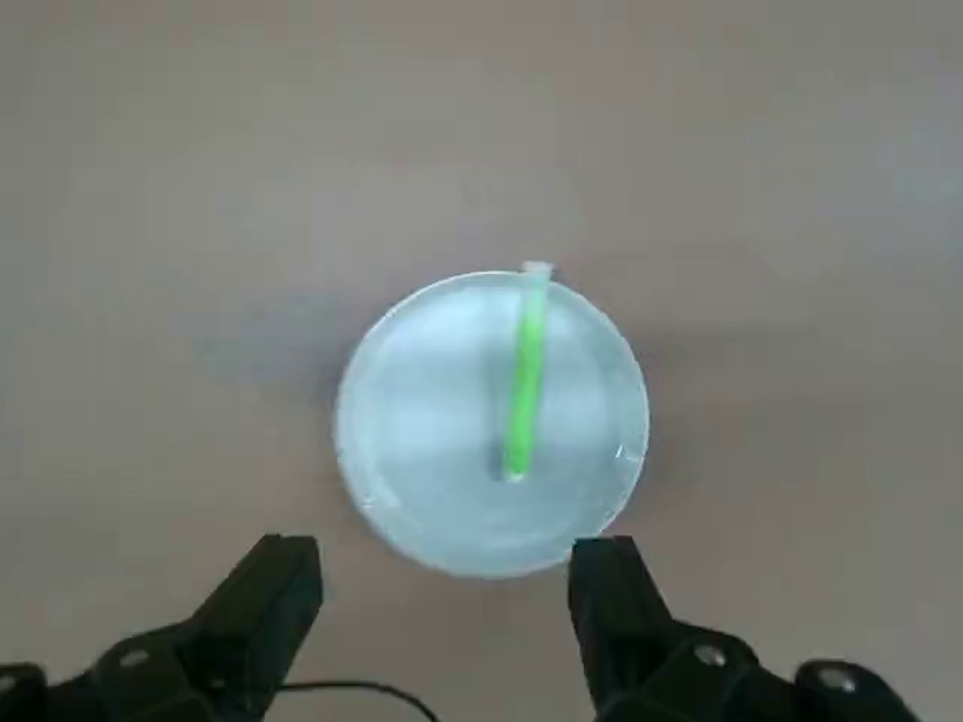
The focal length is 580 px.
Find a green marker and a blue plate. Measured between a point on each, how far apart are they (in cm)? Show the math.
Green marker: pixel (525, 376), depth ≈ 34.2 cm
Blue plate: pixel (422, 436), depth ≈ 35.5 cm
Gap across the image ≈ 7.2 cm
Depth gap = 35.5 − 34.2 = 1.3 cm
Distance = √(gap across the image² + depth gap²) = √(7.2² + 1.3²) = 7.3 cm
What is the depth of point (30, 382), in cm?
34.4
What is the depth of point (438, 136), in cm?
34.3
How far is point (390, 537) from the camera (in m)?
0.35
